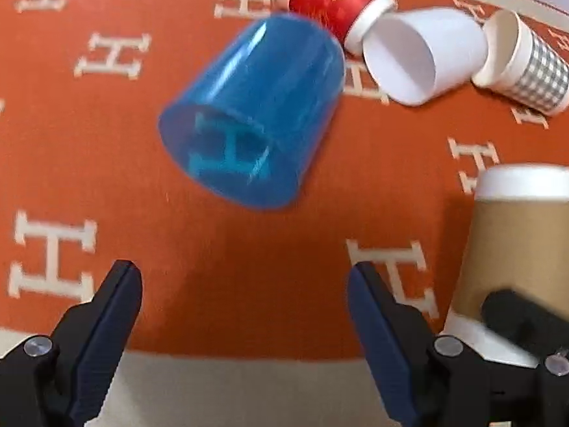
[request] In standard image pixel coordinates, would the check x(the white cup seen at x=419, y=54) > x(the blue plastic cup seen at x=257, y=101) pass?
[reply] Yes
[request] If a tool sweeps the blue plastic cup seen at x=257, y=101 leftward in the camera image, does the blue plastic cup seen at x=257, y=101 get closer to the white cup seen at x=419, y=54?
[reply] No
